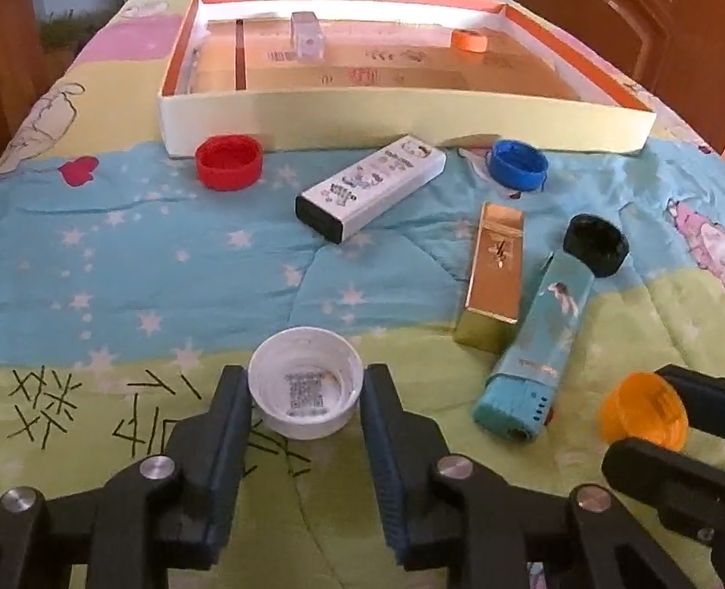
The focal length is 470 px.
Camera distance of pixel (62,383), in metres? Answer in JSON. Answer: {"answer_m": 0.120}
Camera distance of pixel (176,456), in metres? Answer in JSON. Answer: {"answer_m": 0.083}
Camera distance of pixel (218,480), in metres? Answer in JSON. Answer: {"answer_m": 0.078}
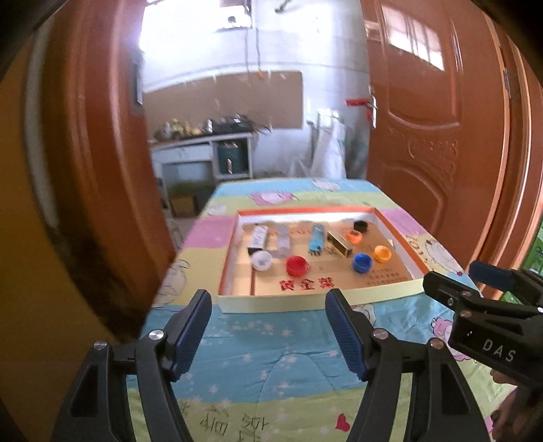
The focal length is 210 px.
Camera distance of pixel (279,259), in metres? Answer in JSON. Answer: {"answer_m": 0.321}
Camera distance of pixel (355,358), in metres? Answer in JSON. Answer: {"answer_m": 0.067}
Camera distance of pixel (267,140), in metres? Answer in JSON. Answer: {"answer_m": 1.954}
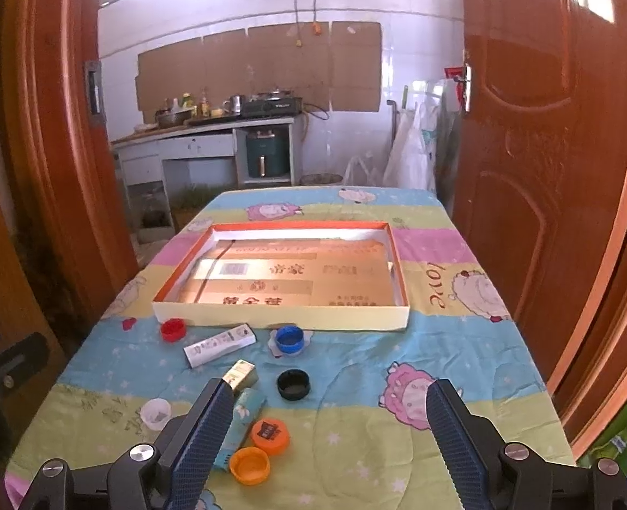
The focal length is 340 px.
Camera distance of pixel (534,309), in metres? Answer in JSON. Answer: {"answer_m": 0.668}
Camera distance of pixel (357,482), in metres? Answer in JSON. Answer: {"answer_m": 0.203}
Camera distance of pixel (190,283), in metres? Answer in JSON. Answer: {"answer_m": 0.448}
